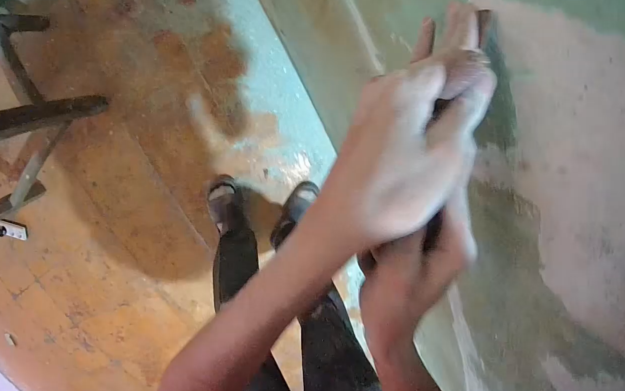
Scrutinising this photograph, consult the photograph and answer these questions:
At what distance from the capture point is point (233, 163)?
1.013m

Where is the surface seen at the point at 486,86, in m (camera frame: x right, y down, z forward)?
(0.100, -0.063, 0.149)

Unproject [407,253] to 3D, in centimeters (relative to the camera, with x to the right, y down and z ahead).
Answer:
(5.5, 3.4, 17.1)

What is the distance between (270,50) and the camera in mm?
912

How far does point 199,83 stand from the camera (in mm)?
900

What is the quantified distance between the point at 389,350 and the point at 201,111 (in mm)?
935

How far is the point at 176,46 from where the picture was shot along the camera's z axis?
83.8cm

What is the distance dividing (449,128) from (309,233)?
0.299 ft

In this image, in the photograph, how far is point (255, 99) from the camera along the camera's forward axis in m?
0.966

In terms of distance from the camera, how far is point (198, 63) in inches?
34.60

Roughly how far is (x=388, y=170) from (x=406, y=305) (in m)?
0.085

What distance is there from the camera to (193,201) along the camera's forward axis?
1.016m

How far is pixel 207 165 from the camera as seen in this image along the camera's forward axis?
98.3 cm

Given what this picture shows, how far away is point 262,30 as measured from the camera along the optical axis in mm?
884

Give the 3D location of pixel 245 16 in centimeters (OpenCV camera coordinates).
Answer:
(-21.6, -58.1, 85.9)
